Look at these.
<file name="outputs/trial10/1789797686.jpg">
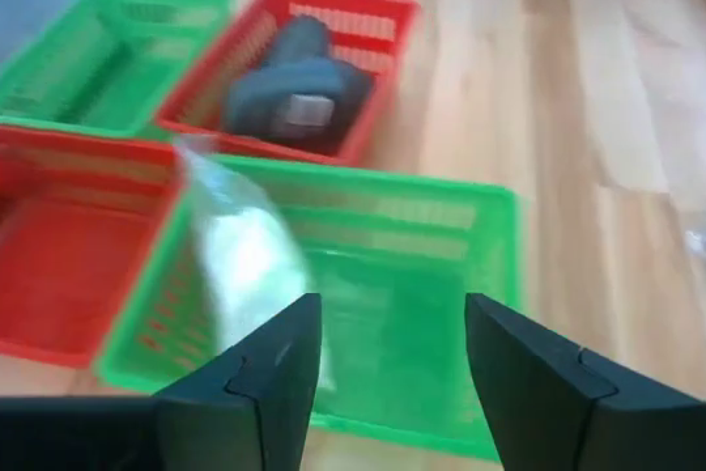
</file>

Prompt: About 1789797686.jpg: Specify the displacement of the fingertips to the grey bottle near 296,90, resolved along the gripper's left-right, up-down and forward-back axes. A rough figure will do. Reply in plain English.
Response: The displacement from the fingertips to the grey bottle near 296,90 in the end-effector frame is 0.05m to the left, 0.05m up and 0.14m forward.

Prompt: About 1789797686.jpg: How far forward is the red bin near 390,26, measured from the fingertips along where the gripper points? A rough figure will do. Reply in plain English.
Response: Measured along the approach axis, the fingertips are short of the red bin near 390,26 by 0.23m.

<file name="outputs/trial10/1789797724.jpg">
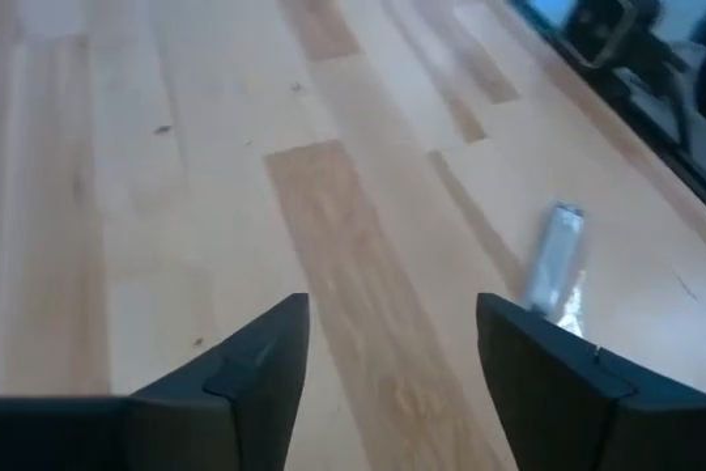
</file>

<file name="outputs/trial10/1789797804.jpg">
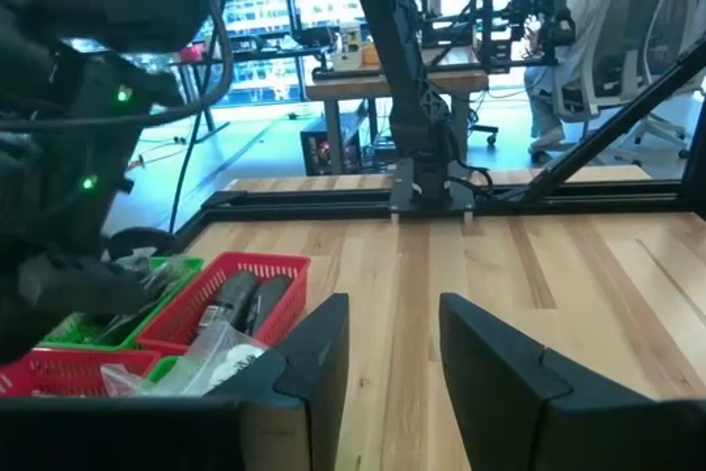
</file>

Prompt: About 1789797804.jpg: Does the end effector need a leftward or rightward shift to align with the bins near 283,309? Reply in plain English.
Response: To bring the tool in line with the bins near 283,309, nudge it left.

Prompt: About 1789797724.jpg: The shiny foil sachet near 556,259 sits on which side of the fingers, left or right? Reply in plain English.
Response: Relative to the end effector, the shiny foil sachet near 556,259 falls on the right.

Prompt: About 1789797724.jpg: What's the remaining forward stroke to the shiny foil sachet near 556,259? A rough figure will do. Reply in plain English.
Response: Depth-wise, along the approach, the shiny foil sachet near 556,259 lies in front of the fingers by 0.10m.

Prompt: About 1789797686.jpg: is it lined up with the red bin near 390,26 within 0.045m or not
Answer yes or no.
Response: No

